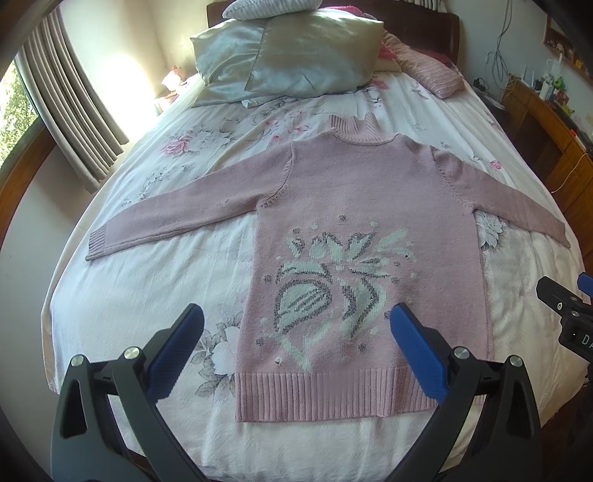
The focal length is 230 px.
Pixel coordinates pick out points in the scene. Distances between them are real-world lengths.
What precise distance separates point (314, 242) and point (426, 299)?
209 mm

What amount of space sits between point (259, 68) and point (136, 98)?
1.188m

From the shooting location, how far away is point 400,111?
587 mm

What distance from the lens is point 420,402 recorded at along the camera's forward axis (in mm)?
233

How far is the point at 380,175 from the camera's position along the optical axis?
16.91 inches

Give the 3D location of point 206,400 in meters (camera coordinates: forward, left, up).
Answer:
(0.262, 0.143, -0.245)

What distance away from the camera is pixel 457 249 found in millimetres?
340

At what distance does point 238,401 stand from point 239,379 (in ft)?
0.116

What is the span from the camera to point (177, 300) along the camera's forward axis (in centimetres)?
33.5

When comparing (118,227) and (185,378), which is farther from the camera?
(118,227)

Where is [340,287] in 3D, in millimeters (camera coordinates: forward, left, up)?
(331, -63, -69)

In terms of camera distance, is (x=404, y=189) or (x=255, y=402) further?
(x=404, y=189)

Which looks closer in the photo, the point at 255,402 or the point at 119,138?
the point at 255,402

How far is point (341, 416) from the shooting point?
243 mm

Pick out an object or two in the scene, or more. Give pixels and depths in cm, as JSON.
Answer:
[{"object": "white flowered cover", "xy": [148, 281], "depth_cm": 34.6}, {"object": "small pink knitted sweater", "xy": [363, 193], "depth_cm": 41.4}, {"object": "pink striped pillow", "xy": [433, 74], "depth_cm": 67.0}]

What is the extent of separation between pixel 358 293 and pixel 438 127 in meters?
0.617

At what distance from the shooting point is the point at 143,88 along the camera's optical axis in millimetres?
1065

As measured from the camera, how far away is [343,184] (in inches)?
16.89
